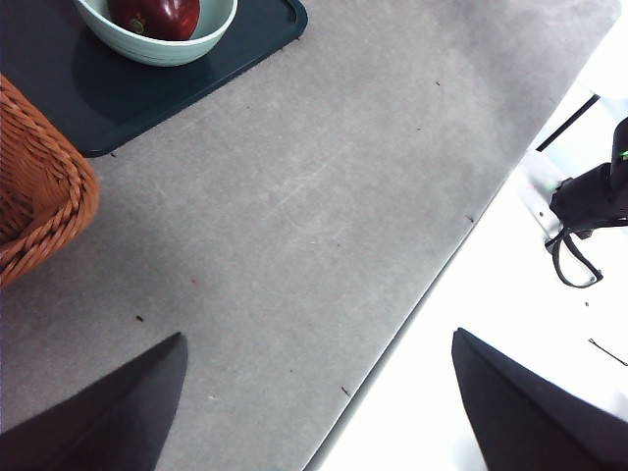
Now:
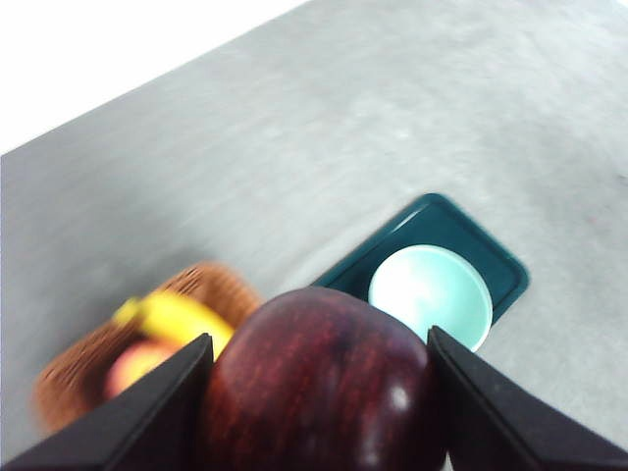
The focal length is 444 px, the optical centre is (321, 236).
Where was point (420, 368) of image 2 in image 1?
on the gripper
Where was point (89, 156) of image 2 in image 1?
out of view
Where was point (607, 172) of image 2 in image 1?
out of view
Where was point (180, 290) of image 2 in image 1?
out of view
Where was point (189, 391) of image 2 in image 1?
on the gripper
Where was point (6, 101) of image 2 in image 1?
out of view
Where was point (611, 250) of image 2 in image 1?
[406, 18]
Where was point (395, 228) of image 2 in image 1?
out of view
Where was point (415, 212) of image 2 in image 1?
out of view
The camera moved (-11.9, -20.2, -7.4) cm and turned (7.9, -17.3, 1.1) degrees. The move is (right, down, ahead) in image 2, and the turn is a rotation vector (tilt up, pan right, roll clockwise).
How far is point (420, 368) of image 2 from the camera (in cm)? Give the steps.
Match in image 1: it moves with the camera, so can't triangulate
Depth by eye ≈ 10.3 cm
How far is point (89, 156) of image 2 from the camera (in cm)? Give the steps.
Match in image 1: out of view, so can't triangulate
Depth by eye ≈ 54.1 cm
